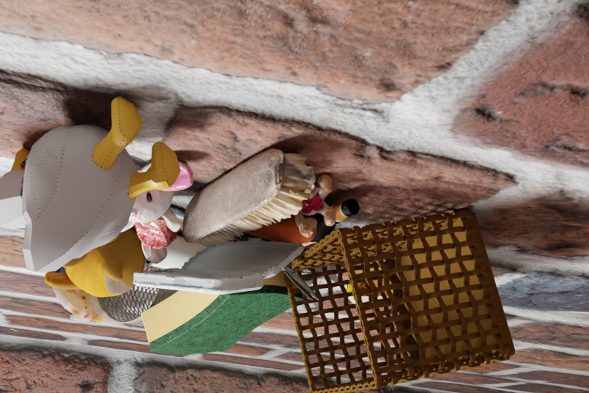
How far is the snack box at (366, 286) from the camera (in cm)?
132.2
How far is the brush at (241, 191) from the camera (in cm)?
90.9
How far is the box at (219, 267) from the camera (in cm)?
98.7
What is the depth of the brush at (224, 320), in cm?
120.5
